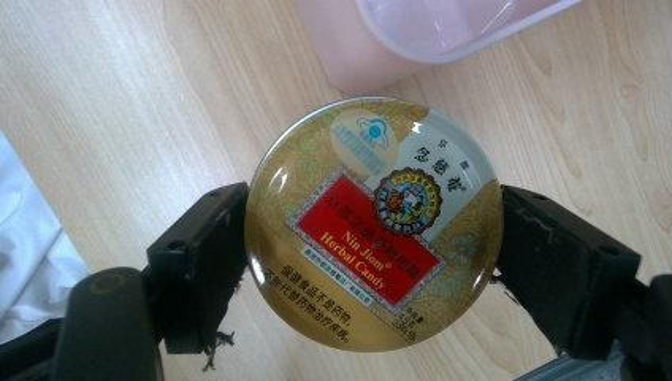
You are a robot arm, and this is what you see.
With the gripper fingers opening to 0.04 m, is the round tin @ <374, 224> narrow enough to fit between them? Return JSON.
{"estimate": false}
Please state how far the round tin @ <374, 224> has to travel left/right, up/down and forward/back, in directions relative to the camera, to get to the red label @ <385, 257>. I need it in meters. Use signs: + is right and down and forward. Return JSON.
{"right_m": 0.003, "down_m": 0.008, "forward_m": 0.001}
